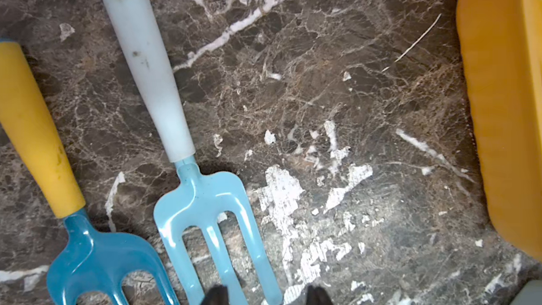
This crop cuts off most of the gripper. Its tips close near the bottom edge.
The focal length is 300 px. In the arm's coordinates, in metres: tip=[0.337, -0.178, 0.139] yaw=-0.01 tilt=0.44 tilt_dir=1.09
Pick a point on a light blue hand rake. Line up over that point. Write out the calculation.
Light blue hand rake: at (209, 195)
Spot straight below the gripper: (231, 195)
Gap right in the image ~ -0.015 m
Gap up in the image ~ 0.001 m
Image right, in the arm's axes = (cos(yaw), sin(yaw)) = (cos(-0.01), sin(-0.01)) = (1.000, -0.010)
Image up, in the arm's axes = (-sin(yaw), cos(yaw)) = (0.010, 1.000)
Move = gap right * image right + gap up * image up = -0.015 * (1.000, -0.010) + 0.001 * (0.010, 1.000) = (-0.015, 0.001) m
New position = tip + move = (0.337, -0.178) + (-0.015, 0.001) = (0.322, -0.177) m
Length of the move = sqrt((-0.015)**2 + 0.001**2) = 0.015 m
Lined up before moving (within 0.02 m)? 0.015 < 0.02, so yes
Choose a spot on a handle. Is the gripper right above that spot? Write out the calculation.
Handle: at (128, 4)
Spot straight below the gripper: (231, 195)
Gap right in the image ~ -0.059 m
Gap up in the image ~ 0.111 m
Image right, in the arm's axes = (cos(yaw), sin(yaw)) = (cos(-0.01), sin(-0.01)) = (1.000, -0.010)
Image up, in the arm's axes = (-sin(yaw), cos(yaw)) = (0.010, 1.000)
Move = gap right * image right + gap up * image up = -0.059 * (1.000, -0.010) + 0.111 * (0.010, 1.000) = (-0.058, 0.112) m
New position = tip + move = (0.337, -0.178) + (-0.058, 0.112) = (0.279, -0.066) m
Length of the move = sqrt((-0.058)**2 + 0.112**2) = 0.126 m
Lined up (within 0.02 m)? 0.126 >= 0.02, so no
